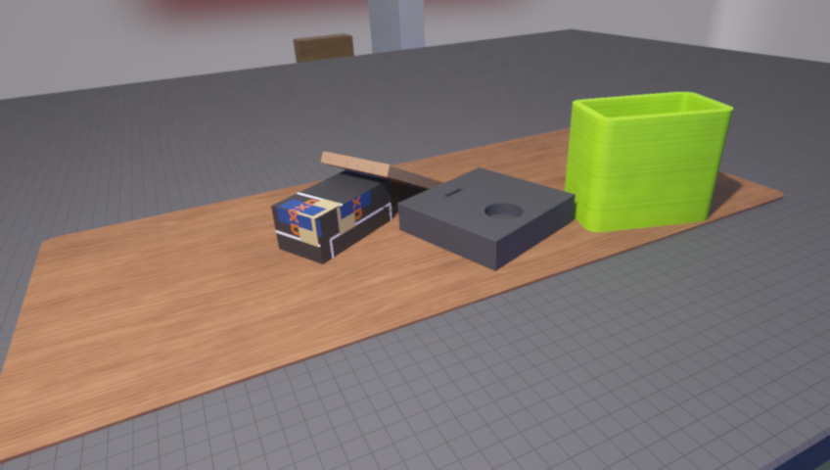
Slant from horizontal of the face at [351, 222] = 90°
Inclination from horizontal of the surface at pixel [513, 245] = 90°
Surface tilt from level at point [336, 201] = 1°
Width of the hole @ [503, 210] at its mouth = 0.029 m
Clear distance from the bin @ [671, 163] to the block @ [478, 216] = 0.004 m
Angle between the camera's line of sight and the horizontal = 28°
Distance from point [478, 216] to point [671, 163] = 0.151 m
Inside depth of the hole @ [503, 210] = 0.010 m
